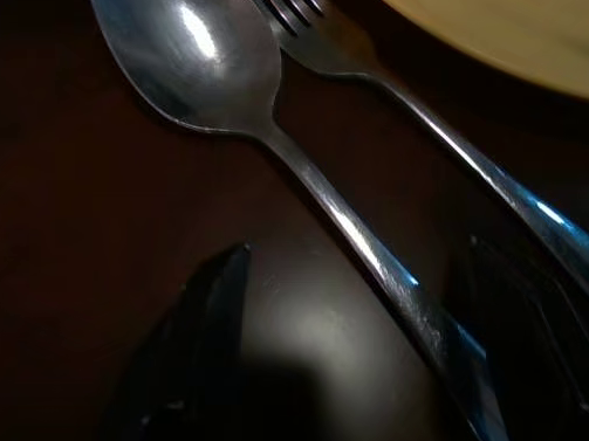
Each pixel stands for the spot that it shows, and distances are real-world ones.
The spot at <298, 256> and the spot at <372, 68> sit about 0.057 meters from each other.
Between the spot at <298, 256> and the spot at <577, 381>, the one that comes first in depth is the spot at <577, 381>.
The z-distance from the camera to the spot at <344, 208> is 0.113 meters.
The range from the camera to the spot at <372, 68> is 0.130 meters.
The depth of the spot at <457, 122> is 0.126 meters.
